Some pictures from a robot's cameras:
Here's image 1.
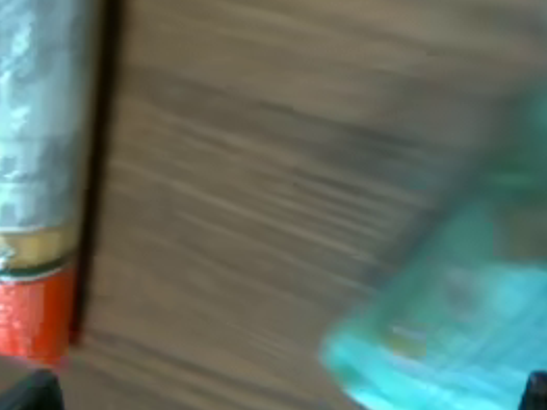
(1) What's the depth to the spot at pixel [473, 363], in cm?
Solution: 15.9 centimeters
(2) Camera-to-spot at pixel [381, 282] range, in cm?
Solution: 16.7 centimeters
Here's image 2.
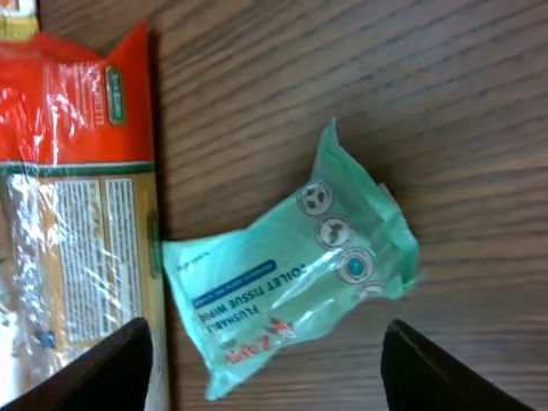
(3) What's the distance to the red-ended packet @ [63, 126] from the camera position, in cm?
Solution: 15.3 centimeters
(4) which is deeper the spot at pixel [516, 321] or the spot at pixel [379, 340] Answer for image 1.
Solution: the spot at pixel [379, 340]
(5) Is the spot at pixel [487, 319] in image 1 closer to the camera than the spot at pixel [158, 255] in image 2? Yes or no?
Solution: yes
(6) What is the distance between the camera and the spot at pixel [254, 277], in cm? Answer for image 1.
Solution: 19.1 centimeters
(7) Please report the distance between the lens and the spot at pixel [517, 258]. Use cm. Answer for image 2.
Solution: 16.0 centimeters
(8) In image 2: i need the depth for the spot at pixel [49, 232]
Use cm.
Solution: 15.7 centimeters
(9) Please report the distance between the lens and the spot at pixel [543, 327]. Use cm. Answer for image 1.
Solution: 14.7 centimeters
